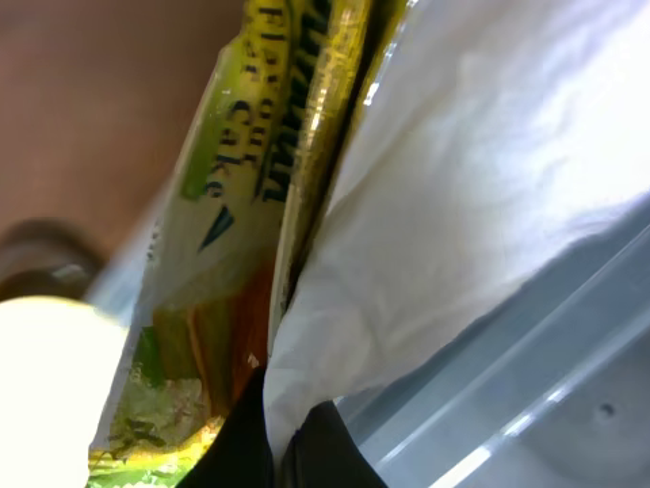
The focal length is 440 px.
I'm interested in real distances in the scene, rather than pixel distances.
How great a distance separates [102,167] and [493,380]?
0.251 meters

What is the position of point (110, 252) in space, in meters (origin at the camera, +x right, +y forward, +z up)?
(-0.130, 0.255, -0.005)

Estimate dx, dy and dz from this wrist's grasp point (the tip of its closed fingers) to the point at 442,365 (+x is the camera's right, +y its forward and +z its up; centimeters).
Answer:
(7.2, 14.7, -3.0)

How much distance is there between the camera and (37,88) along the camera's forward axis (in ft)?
0.805

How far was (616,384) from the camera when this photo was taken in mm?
240

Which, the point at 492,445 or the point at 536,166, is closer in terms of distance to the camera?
the point at 536,166

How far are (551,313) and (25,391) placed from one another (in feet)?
1.048

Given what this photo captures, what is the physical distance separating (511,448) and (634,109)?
17.9cm

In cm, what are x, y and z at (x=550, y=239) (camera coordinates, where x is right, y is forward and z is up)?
(10.8, 22.3, 0.2)

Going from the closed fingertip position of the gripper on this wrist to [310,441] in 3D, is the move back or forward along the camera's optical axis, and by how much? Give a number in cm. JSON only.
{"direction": "back", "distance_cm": 2.9}

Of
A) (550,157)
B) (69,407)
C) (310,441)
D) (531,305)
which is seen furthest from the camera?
(69,407)

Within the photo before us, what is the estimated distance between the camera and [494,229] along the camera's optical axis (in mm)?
217

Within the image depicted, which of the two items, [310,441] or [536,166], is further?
[536,166]

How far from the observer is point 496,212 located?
215mm

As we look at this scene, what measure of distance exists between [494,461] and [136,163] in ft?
0.859

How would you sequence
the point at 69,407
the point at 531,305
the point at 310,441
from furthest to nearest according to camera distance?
the point at 69,407 → the point at 531,305 → the point at 310,441

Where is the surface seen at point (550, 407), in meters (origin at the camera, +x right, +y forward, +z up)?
(0.118, 0.244, -0.086)

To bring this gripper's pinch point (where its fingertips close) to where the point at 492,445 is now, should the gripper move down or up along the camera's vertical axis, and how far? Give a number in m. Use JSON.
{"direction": "down", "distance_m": 0.075}

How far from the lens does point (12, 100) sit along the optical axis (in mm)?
247

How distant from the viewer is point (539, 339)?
0.785 ft

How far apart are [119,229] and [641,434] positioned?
0.996ft

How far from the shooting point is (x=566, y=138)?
0.211m

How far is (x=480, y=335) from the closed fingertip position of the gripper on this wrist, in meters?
0.170

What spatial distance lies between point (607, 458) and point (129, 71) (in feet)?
1.095

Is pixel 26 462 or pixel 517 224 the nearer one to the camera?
pixel 517 224

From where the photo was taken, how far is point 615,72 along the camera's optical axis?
204mm

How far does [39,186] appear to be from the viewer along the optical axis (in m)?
0.253
